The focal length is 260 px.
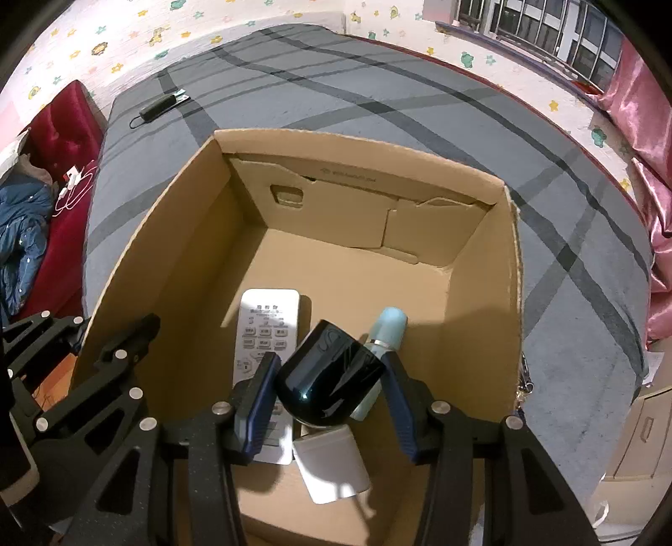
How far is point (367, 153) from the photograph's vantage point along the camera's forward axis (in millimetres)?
148

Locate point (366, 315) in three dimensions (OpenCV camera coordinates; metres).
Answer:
(0.029, 0.020, 0.215)

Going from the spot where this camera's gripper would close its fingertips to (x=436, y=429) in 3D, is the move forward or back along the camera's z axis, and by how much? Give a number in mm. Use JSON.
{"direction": "back", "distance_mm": 61}

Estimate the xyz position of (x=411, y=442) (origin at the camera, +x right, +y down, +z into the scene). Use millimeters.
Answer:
(24, 46, 67)

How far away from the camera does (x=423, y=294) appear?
0.727 feet

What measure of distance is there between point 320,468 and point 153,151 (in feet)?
1.905

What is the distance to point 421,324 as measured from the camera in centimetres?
21.0

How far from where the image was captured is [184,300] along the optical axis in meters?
0.184

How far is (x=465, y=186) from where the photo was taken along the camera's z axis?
0.141 metres

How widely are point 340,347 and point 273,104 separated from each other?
54.7cm

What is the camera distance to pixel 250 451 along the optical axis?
0.209 ft

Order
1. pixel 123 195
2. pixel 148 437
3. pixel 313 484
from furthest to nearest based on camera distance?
pixel 123 195 → pixel 313 484 → pixel 148 437

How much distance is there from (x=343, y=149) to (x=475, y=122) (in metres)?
0.475

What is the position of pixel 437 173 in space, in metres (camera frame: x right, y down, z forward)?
(0.067, -0.075, 0.142)

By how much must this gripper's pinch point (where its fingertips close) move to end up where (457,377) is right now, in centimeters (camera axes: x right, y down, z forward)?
(8.2, 2.0, 2.0)

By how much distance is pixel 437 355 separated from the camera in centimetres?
19.7

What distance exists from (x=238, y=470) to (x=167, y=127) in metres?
0.665

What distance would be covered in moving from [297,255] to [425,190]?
0.435 feet

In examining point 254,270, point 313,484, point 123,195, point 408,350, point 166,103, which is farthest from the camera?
point 166,103

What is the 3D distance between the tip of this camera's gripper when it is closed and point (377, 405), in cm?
8.1

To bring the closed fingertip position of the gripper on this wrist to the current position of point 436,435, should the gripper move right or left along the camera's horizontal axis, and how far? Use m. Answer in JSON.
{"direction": "right", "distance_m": 0.031}

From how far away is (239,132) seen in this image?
157mm

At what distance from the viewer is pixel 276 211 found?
0.755 feet

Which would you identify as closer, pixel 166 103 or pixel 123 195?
pixel 123 195

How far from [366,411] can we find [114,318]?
0.583 ft

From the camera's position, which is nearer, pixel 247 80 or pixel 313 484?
pixel 313 484

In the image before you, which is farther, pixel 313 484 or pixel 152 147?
pixel 152 147
